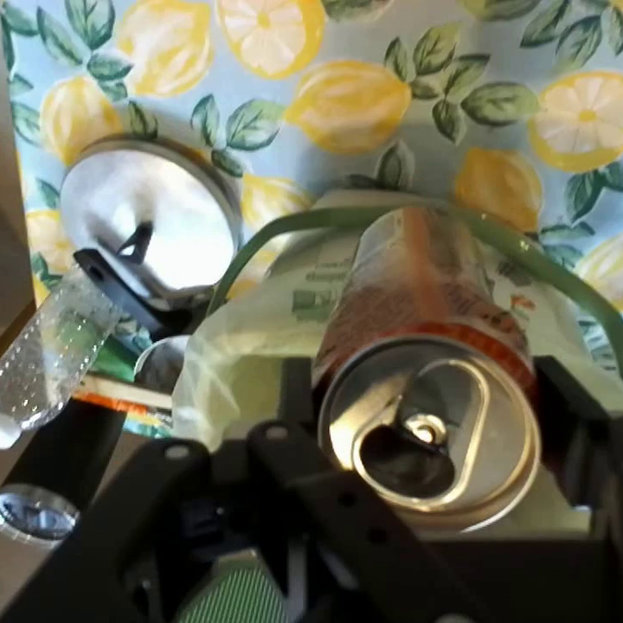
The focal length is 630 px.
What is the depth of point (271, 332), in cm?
34.4
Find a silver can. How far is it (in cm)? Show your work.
Position in the image: (427, 425)
Edges: (352, 357), (520, 499)
Apparent span = √((520 − 352)² + (499 − 357)²) = 220 px
True span ≈ 5.1 cm
Distance from the camera = focal length × true span ÷ apparent span = 630 × 5.1 ÷ 220 = 14.6 cm
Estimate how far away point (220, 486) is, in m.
0.114
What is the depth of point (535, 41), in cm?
41.4
